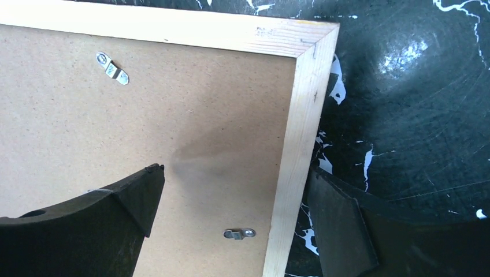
Question: Is the board at x=211, y=115 leftward or rightward of the gripper?
Answer: Left, judging by the image.

Question: The small metal clip at x=114, y=72 left of the gripper? Answer yes or no.
Answer: yes

Question: How deep is the small metal clip at x=114, y=72 relative to the fingertips, in the gripper's pointing direction?
Answer: 4.2 cm forward.

Question: what's the forward distance to the board at x=211, y=115 from the fingertips along the approach axis
Answer: Around 2.1 cm forward.

